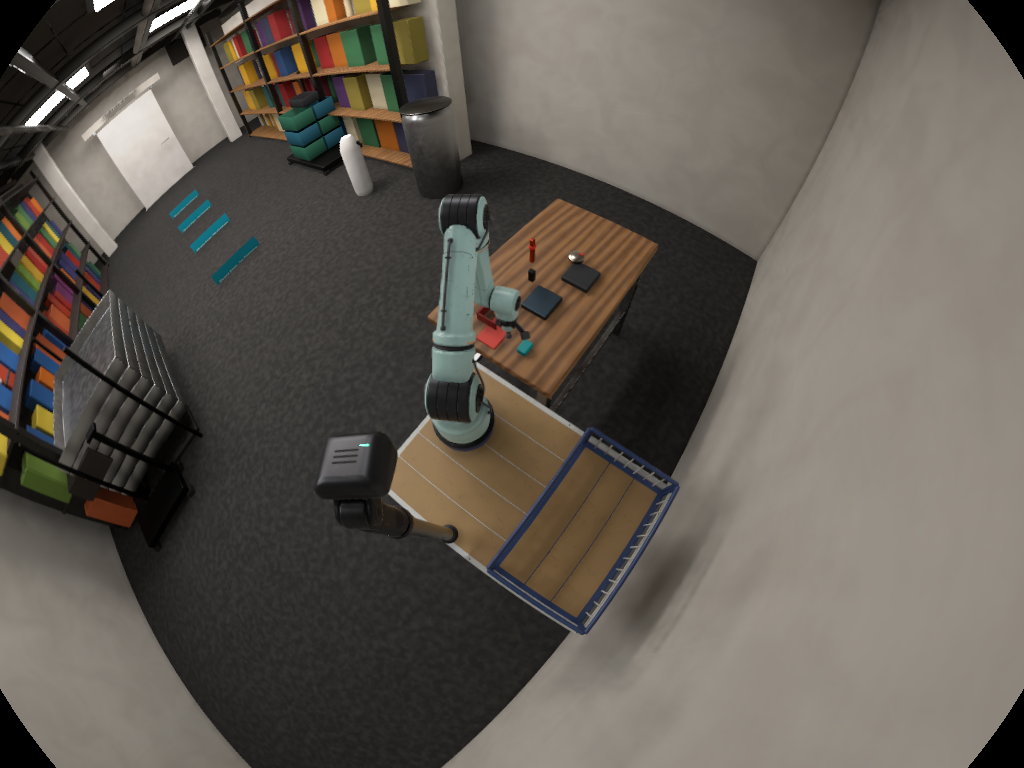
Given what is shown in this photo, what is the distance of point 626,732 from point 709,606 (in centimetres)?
36.5

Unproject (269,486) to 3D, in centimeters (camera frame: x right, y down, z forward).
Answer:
(-154.8, 65.4, 186.7)

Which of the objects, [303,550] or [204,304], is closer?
[303,550]

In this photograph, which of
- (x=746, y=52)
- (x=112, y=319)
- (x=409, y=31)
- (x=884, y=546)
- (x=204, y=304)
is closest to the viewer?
(x=884, y=546)

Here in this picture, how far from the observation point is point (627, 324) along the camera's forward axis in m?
2.31

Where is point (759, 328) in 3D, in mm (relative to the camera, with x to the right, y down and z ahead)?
(1376, -308, 1653)

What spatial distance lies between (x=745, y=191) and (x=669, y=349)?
5.232 ft

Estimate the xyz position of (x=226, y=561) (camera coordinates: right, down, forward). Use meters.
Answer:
(-1.877, 1.167, 1.629)

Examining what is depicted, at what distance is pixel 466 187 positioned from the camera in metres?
3.06

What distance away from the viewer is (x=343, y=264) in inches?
104.88

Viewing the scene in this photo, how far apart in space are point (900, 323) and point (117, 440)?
3.72 metres

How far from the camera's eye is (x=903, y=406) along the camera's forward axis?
0.36m

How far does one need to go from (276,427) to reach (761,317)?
10.235 ft

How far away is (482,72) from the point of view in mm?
2664

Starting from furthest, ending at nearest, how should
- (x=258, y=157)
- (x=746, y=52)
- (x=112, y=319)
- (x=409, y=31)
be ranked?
(x=258, y=157), (x=409, y=31), (x=112, y=319), (x=746, y=52)

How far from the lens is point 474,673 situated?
1421mm

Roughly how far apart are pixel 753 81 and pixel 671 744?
128.84 inches

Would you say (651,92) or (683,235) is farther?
(683,235)

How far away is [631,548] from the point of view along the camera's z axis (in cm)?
82.9

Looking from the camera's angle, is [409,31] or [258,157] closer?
[409,31]

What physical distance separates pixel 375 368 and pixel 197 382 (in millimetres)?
1785

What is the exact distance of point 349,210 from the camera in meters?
3.02

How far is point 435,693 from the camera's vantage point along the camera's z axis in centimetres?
136.2
